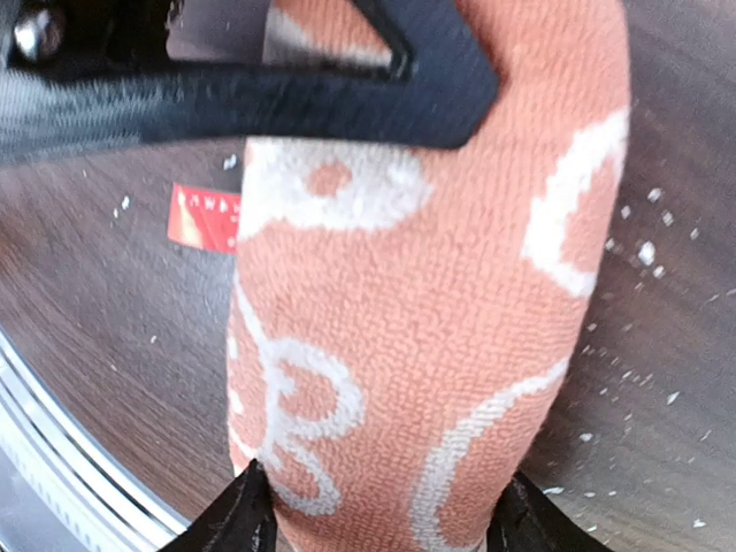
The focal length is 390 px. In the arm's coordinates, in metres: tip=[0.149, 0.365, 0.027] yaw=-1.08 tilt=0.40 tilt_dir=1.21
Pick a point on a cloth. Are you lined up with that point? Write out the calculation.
Cloth: at (412, 288)
Where the gripper would land: (380, 482)
Offset right in the picture ≈ 0.012 m
Offset up in the picture ≈ 0.055 m
Picture right, in the arm's axes = (cos(yaw), sin(yaw)) = (cos(-1.08), sin(-1.08)) = (0.471, -0.882)
Picture up, in the arm's axes = (-sin(yaw), cos(yaw)) = (0.882, 0.471)
Move = offset right × picture right + offset up × picture up = 0.012 × (0.471, -0.882) + 0.055 × (0.882, 0.471) = (0.054, 0.015) m
Target = tip + move = (0.149, 0.365) + (0.054, 0.015) = (0.203, 0.380) m
Distance to move = √(0.054² + 0.015²) = 0.056 m
Lined up (within 0.02 m)? 0.056 ≥ 0.02, so no
